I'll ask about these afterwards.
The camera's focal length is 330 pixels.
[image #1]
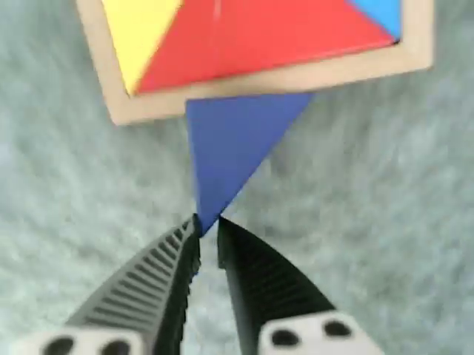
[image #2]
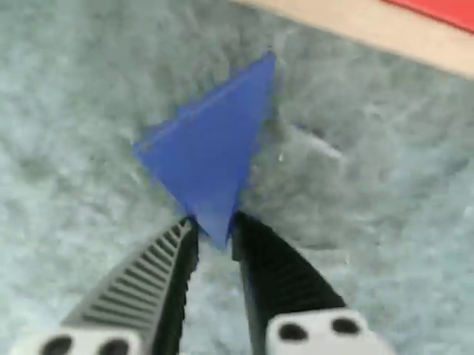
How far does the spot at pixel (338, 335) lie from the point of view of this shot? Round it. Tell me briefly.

That's 7 cm.

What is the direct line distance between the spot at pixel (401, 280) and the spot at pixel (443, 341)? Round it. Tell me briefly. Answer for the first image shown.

roughly 4 cm

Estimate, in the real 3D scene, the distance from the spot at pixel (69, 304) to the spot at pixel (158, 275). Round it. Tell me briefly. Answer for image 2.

Straight line: 6 cm.

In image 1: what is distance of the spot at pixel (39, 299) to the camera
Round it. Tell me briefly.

Estimated at 18 cm.

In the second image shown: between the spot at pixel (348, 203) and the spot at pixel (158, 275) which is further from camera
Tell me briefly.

The farther one is the spot at pixel (348, 203).

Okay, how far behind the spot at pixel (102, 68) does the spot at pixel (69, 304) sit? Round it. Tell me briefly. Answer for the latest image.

I'd say 4 cm.

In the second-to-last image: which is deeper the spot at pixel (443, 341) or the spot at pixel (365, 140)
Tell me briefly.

The spot at pixel (443, 341).

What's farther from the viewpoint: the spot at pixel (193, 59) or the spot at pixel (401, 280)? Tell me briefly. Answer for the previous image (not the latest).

The spot at pixel (401, 280) is the more distant one.

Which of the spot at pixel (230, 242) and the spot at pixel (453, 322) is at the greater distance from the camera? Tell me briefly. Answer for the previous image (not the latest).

The spot at pixel (453, 322) is farther.

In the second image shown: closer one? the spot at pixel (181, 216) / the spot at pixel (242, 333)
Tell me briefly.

It looks like the spot at pixel (181, 216) is nearer.

